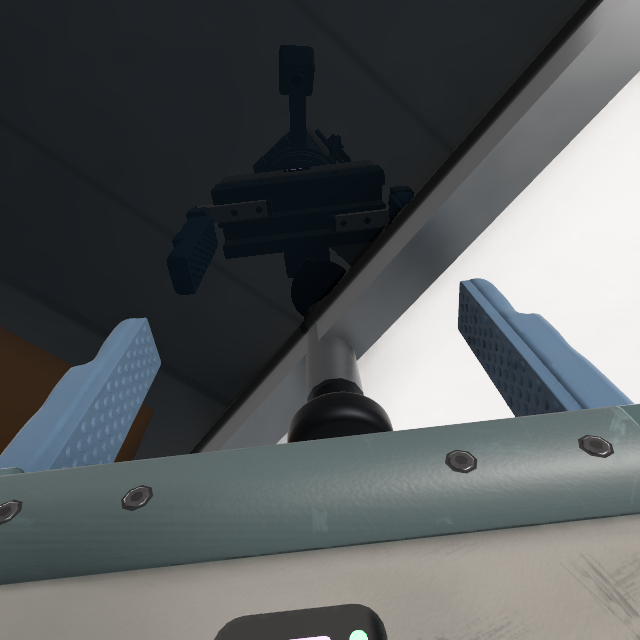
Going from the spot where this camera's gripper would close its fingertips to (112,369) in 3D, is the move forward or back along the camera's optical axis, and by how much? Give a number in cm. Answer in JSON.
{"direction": "back", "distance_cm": 3.4}

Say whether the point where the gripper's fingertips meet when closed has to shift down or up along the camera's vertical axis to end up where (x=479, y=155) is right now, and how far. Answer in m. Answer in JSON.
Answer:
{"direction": "up", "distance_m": 0.062}

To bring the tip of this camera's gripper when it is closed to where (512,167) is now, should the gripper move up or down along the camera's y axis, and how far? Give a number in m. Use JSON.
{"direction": "up", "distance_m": 0.056}

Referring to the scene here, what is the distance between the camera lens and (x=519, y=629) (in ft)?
0.155

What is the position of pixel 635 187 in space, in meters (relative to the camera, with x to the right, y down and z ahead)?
(0.136, -0.057, 0.193)

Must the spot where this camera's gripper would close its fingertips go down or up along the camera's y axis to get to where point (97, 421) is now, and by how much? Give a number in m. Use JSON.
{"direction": "down", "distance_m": 0.025}

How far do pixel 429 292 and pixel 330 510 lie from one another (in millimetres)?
161

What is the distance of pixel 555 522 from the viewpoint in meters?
0.061

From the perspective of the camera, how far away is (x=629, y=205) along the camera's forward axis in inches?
7.74

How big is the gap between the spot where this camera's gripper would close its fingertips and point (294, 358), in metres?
0.044

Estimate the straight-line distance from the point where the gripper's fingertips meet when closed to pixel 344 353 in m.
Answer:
0.027

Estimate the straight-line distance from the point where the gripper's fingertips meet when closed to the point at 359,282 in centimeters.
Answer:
3.9

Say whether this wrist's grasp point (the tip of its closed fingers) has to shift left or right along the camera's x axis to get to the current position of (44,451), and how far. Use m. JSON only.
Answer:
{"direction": "left", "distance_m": 0.057}

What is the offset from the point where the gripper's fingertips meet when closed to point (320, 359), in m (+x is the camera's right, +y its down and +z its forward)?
(0.005, 0.015, 0.015)

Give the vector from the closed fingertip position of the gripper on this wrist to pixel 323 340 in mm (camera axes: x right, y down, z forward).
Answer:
(7, 8, 27)

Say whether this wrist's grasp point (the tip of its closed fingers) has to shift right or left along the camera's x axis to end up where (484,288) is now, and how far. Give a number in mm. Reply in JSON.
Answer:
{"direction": "right", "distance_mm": 60}

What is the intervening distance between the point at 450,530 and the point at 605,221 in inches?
7.51

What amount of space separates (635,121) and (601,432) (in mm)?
168

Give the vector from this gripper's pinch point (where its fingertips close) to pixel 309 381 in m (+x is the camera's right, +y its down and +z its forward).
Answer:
(0.001, 0.023, 0.011)

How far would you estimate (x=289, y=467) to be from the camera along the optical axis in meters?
0.072
